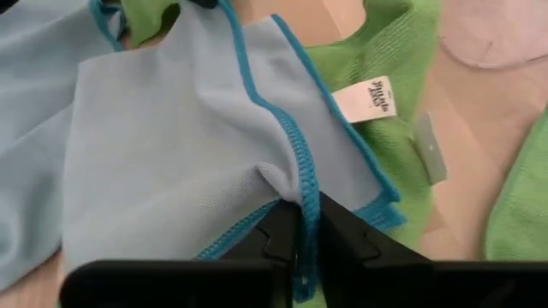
[request] What width must the gripper clear to close on the white tag at (366,103) in inches? Leave out the unit.
[reply] 0.9
[request] Can you tell how far the lime green towel at (516,242) is from the camera in inches? Leave out the unit.
[reply] 5.6
[request] What's the span of the white tag at (366,103) along its longest direction in inches? Leave out the unit.
[reply] 1.2
